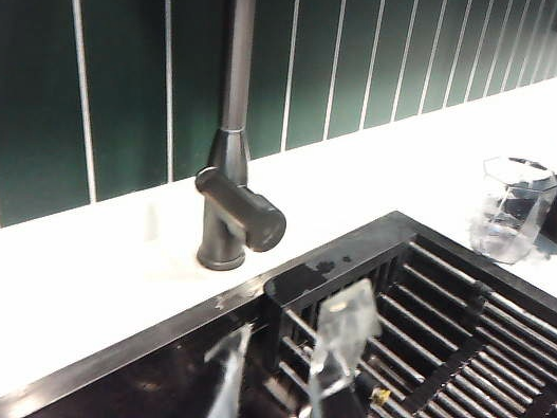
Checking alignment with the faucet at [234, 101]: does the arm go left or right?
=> left
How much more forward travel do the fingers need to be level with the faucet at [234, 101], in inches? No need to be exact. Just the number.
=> 12
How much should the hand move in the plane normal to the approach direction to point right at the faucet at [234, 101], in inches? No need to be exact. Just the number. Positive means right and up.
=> [-3, -3]
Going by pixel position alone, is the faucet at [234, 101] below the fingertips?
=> no
